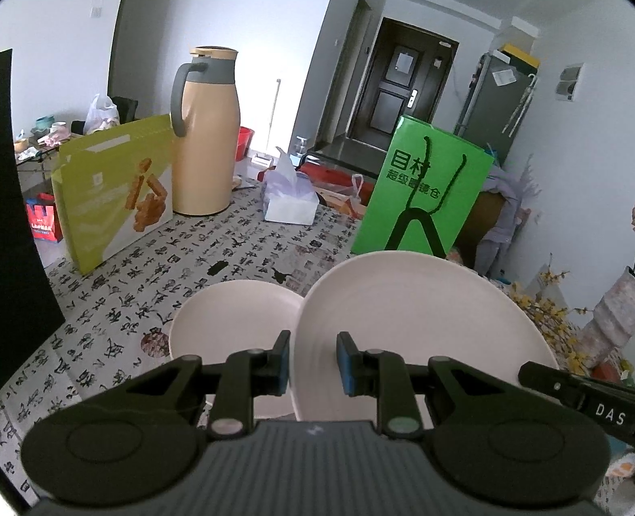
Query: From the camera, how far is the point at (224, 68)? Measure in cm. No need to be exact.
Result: Close to 44 cm.
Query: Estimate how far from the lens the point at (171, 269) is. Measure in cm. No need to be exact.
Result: Roughly 43 cm from the viewpoint.
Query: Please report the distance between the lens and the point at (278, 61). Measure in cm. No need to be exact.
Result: Somewhere near 238 cm.
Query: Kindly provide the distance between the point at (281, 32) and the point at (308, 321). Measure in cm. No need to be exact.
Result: 297 cm or so.
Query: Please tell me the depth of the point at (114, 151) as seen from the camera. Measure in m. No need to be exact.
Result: The depth is 0.34 m.
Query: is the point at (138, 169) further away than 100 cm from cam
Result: No
